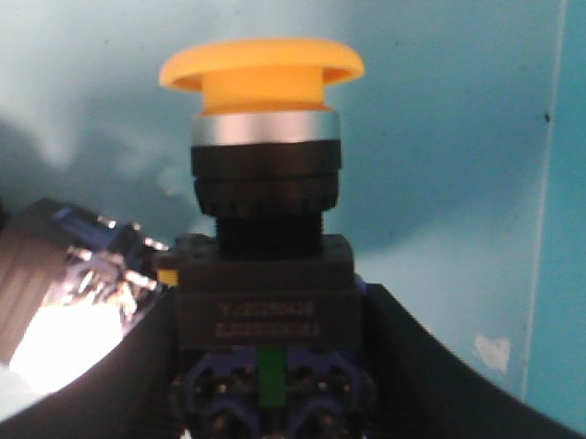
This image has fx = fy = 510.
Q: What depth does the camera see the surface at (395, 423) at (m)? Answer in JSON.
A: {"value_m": 0.087}
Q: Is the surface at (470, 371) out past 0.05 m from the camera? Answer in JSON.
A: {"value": true}
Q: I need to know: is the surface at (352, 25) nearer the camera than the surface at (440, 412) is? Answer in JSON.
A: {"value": false}
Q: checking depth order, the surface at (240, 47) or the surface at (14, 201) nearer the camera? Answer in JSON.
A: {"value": "surface at (240, 47)"}
